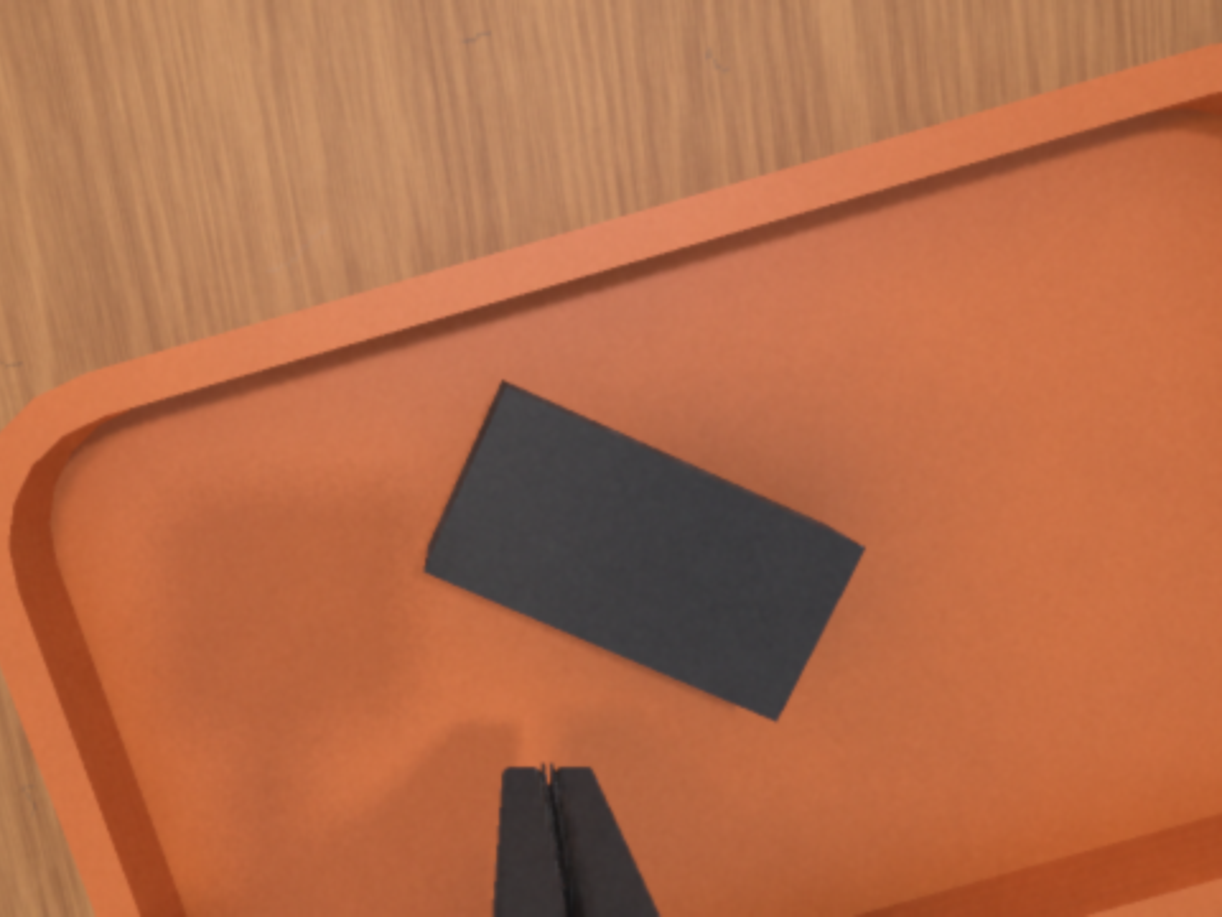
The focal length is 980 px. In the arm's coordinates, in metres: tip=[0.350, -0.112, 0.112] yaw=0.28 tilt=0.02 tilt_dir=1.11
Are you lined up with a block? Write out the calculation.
Block: at (640, 554)
Going straight down, the gripper lands at: (524, 669)
Gap right in the picture ≈ 0.019 m
Gap up in the picture ≈ 0.029 m
Picture right, in the arm's axes = (cos(yaw), sin(yaw)) = (cos(0.28), sin(0.28)) = (0.961, 0.276)
Picture up, in the arm's axes = (-sin(yaw), cos(yaw)) = (-0.276, 0.961)
Move = gap right * picture right + gap up * picture up = 0.019 * (0.961, 0.276) + 0.029 * (-0.276, 0.961) = (0.010, 0.033) m
New position = tip + move = (0.350, -0.112) + (0.010, 0.033) = (0.360, -0.079) m
Distance to move = sqrt(0.010^2 + 0.033^2) = 0.034 m
Lined up (within 0.02 m)? 0.034 >= 0.02, so no
